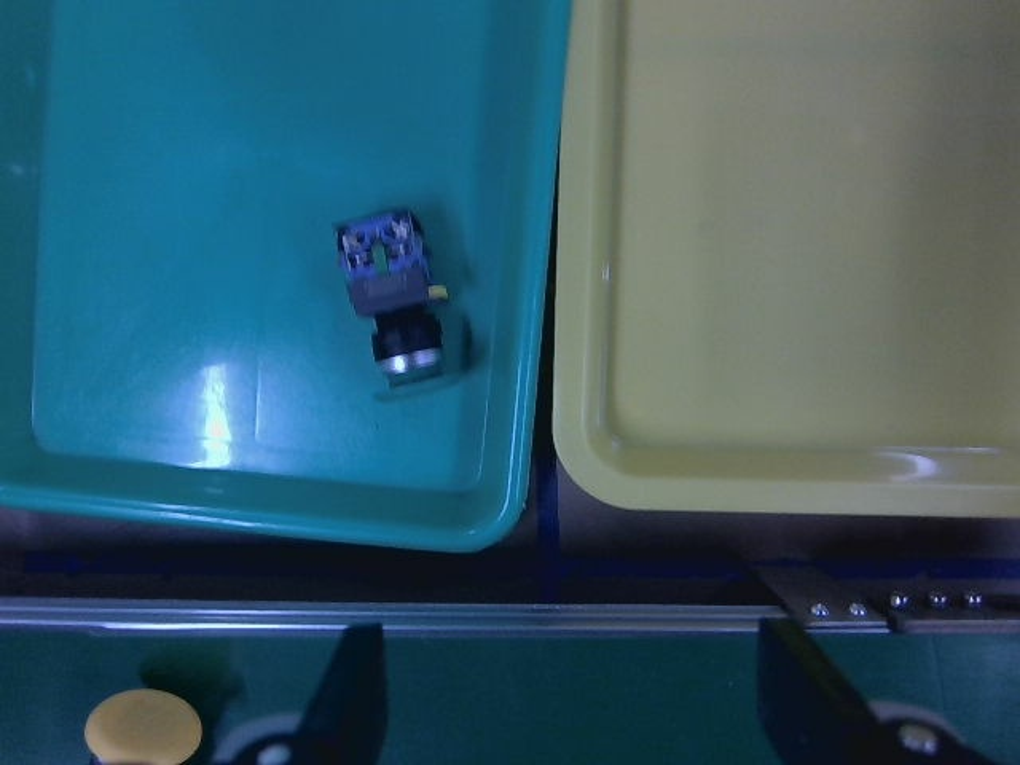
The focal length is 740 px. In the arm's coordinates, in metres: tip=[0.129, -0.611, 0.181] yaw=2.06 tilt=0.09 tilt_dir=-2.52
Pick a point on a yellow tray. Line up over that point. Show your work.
Yellow tray: pixel (788, 274)
Going straight down, the gripper lands at: (545, 499)
Offset right in the picture ≈ 0.109 m
Offset up in the picture ≈ 0.100 m
Picture right, in the arm's axes = (cos(yaw), sin(yaw)) = (cos(2.06), sin(2.06)) = (-0.470, 0.883)
Picture up, in the arm's axes = (-sin(yaw), cos(yaw)) = (-0.883, -0.470)
Move = offset right × picture right + offset up × picture up = 0.109 × (-0.470, 0.883) + 0.100 × (-0.883, -0.470) = (-0.140, 0.049) m
Goal = tip + move = (0.129, -0.611) + (-0.140, 0.049) = (-0.011, -0.562) m
Distance to move = √((-0.140)² + 0.049²) = 0.148 m
Lined up before the move (within 0.02 m)? 0.148 ≥ 0.02, so no
